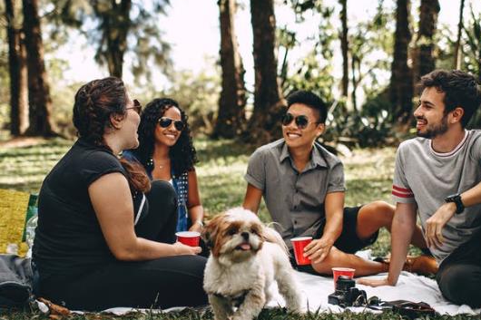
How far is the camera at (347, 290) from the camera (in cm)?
390.0
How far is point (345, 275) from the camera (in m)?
4.043
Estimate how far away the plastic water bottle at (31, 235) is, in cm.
464.8
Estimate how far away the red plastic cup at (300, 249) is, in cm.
414.8
